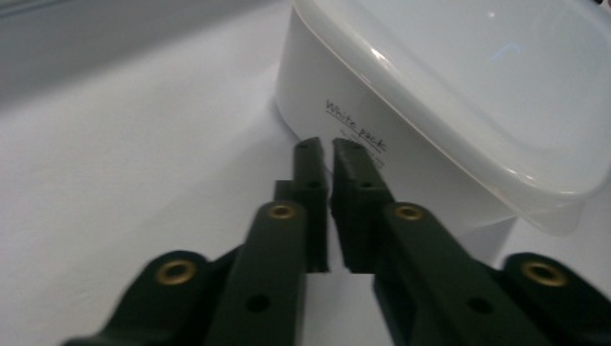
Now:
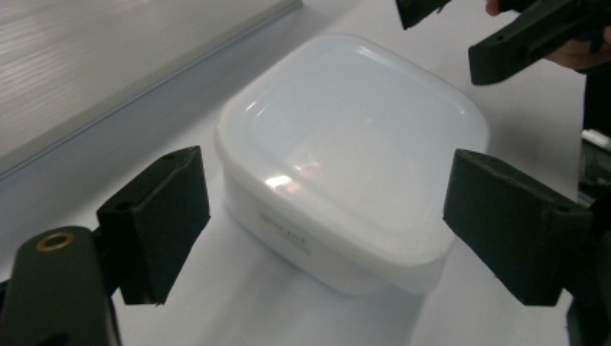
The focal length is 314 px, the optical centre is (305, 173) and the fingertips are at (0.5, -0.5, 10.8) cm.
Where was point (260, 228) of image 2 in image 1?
[317, 126]
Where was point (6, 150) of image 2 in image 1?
out of view
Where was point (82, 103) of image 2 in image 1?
out of view
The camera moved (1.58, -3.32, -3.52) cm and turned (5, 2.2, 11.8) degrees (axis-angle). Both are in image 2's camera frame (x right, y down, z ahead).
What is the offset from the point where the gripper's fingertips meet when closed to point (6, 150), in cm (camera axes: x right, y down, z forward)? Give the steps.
Match in image 1: out of view, so can't triangulate
Depth by eye ≈ 15.9 cm
Right of the camera ≈ -15.3 cm
Down from the camera ≈ -1.2 cm
From the fingertips = (right, down, depth) - fingertips = (-15.3, -1.2, 15.9) - (0.5, -0.5, 10.8) = (-15.8, -0.7, 5.1) cm
Between the fingers? no
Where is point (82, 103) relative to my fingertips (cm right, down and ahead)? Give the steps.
Match in image 1: out of view, so can't triangulate
Depth by eye ≈ 18.5 cm
Right of the camera ≈ -13.3 cm
Down from the camera ≈ -4.2 cm
From the fingertips = (right, down, depth) - fingertips = (-13.3, -4.2, 18.5) - (0.5, -0.5, 10.8) = (-13.8, -3.7, 7.7) cm
Between the fingers? no
